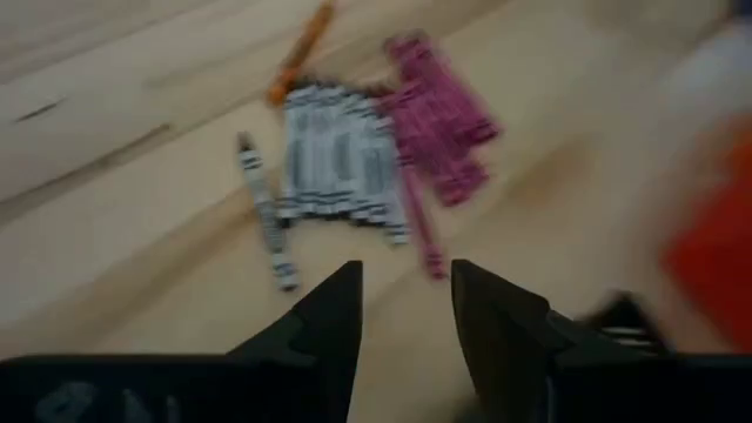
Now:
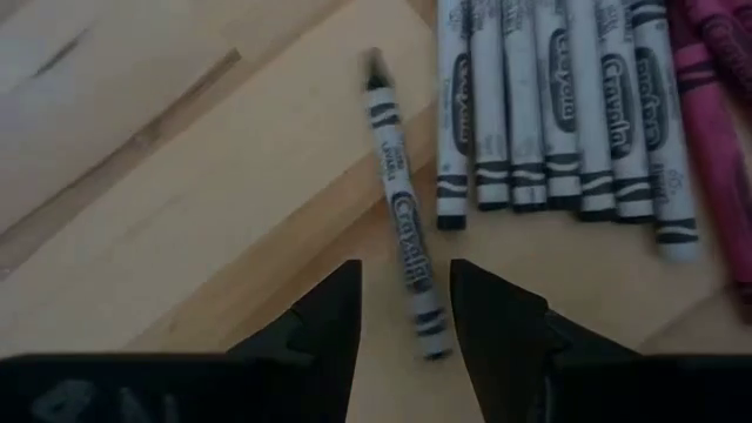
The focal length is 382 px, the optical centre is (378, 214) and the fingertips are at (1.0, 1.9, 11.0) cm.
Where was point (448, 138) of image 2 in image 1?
[288, 179]
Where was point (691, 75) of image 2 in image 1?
[402, 160]
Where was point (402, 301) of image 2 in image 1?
[266, 257]
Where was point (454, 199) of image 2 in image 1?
[290, 209]
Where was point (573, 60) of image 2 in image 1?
[350, 149]
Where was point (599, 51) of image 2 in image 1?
[362, 146]
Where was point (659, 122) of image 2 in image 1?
[388, 179]
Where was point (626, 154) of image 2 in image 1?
[374, 193]
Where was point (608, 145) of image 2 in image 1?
[365, 188]
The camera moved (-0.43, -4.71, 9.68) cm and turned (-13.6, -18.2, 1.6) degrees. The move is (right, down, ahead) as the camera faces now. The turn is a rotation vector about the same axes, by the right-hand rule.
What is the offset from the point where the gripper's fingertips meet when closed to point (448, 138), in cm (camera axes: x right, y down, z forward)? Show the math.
Match in image 1: (288, 179)
Lens distortion: small
Corrected for the turn = (288, 179) rotated by (13.6, 18.2, -1.6) degrees = (408, 86)
Parallax in y = 86 - 138 = -52 px
Pixels from centre = 86 - 214 = -128 px
Depth = (focal length * move down - pixels from centre * move ahead) / parallax = (382 * (-4.71) - (-128) * 9.68) / (-52) = (-1799.22 - (-1239.04)) / (-52) = -560.18 / (-52) = 10.8 cm
Right of the camera = (x - centre x) * depth / focal length = (448 - 378) * 10.8 / 382 = 2.0 cm
Down from the camera = (y - centre y) * depth / focal length = (138 - 214) * 10.8 / 382 = -2.1 cm
Offset = (right, down, depth) - fingertips = (2.0, -2.1, 10.8) - (1.0, 1.9, 11.0) = (1.0, -4.0, -0.2) cm
Would the fingertips close on that exact spot? no
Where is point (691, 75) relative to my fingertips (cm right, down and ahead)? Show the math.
Match in image 1: (402, 160)
Lens distortion: small
Corrected for the turn = (402, 160) rotated by (13.6, 18.2, -1.6) degrees = (534, 51)
Parallax in x = 534 - 691 = -157 px
Pixels from centre = 534 - 378 = 156 px
Depth = (focal length * move right - pixels from centre * move ahead) / parallax = (382 * (-0.43) - 156 * 9.68) / (-157) = (-164.26 - 1510.08) / (-157) = -1674.34 / (-157) = 10.7 cm
Right of the camera = (x - centre x) * depth / focal length = (691 - 378) * 10.7 / 382 = 8.8 cm
Down from the camera = (y - centre y) * depth / focal length = (75 - 214) * 10.7 / 382 = -3.9 cm
Offset = (right, down, depth) - fingertips = (8.8, -3.9, 10.7) - (1.0, 1.9, 11.0) = (7.8, -5.8, -0.3) cm
Would the fingertips close on that exact spot? no
